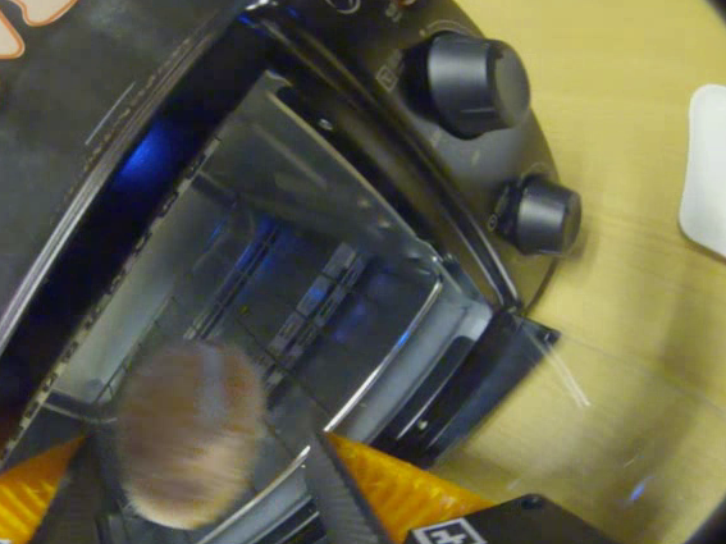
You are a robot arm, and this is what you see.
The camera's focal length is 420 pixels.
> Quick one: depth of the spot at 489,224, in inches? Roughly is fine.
5 inches
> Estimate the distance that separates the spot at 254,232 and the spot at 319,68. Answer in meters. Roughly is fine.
0.22 meters
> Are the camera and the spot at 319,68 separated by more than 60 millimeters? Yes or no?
Yes
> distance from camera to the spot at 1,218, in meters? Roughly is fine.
0.38 meters
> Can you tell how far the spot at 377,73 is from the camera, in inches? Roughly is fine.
4 inches
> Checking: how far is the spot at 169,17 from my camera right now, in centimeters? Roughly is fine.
43 centimeters
